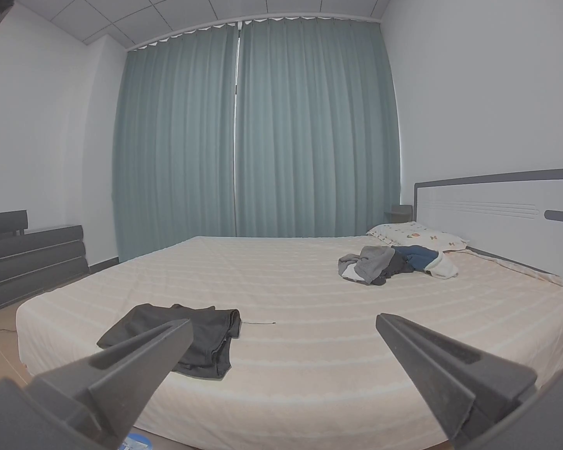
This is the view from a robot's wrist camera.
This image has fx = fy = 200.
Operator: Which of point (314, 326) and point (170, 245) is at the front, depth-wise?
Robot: Point (314, 326)
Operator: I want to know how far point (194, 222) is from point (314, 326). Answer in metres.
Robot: 1.88 metres
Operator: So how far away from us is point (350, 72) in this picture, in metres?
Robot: 1.74 metres
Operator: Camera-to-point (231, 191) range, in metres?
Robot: 1.97 metres
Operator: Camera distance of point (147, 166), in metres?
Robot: 1.98 metres
